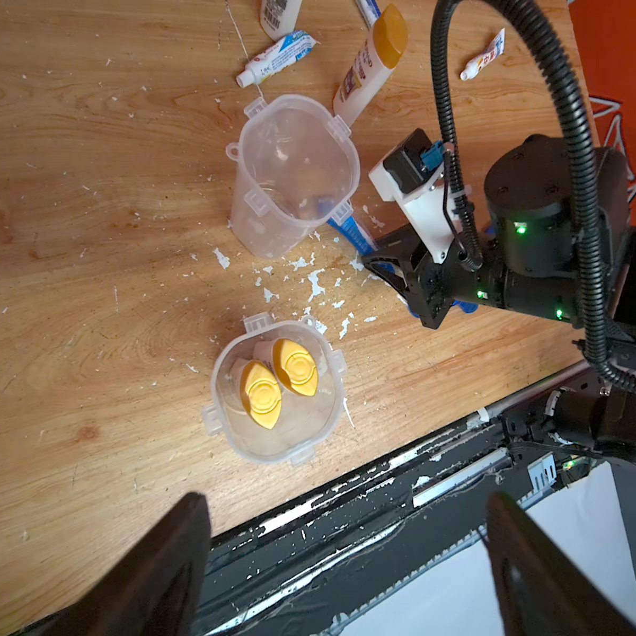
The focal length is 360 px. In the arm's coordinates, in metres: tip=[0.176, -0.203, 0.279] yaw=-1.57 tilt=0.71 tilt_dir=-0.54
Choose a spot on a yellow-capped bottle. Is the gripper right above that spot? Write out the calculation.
Yellow-capped bottle: pixel (285, 356)
Spot straight below the gripper: (255, 420)
Gap right in the picture ≈ 0.019 m
Gap up in the picture ≈ 0.037 m
Picture right, in the arm's axes = (cos(yaw), sin(yaw)) = (cos(-1.57), sin(-1.57)) = (0.001, -1.000)
Picture up, in the arm's axes = (-sin(yaw), cos(yaw)) = (1.000, 0.001)
Move = gap right · picture right + gap up · picture up = 0.019 · (0.001, -1.000) + 0.037 · (1.000, 0.001) = (0.037, -0.019) m
New position = tip + move = (0.176, -0.203) + (0.037, -0.019) = (0.213, -0.222) m
Length of the move = √(0.037² + (-0.019)²) = 0.042 m
Lined up (within 0.02 m)? 0.042 ≥ 0.02, so no
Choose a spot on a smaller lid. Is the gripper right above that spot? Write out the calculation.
Smaller lid: pixel (388, 29)
Spot straight below the gripper: (255, 420)
Gap right in the picture ≈ 0.100 m
Gap up in the picture ≈ 0.291 m
Picture right, in the arm's axes = (cos(yaw), sin(yaw)) = (cos(-1.57), sin(-1.57)) = (0.001, -1.000)
Picture up, in the arm's axes = (-sin(yaw), cos(yaw)) = (1.000, 0.001)
Move = gap right · picture right + gap up · picture up = 0.100 · (0.001, -1.000) + 0.291 · (1.000, 0.001) = (0.291, -0.100) m
New position = tip + move = (0.176, -0.203) + (0.291, -0.100) = (0.467, -0.303) m
Length of the move = √(0.291² + (-0.100)²) = 0.308 m
Lined up (within 0.02 m)? 0.308 ≥ 0.02, so no
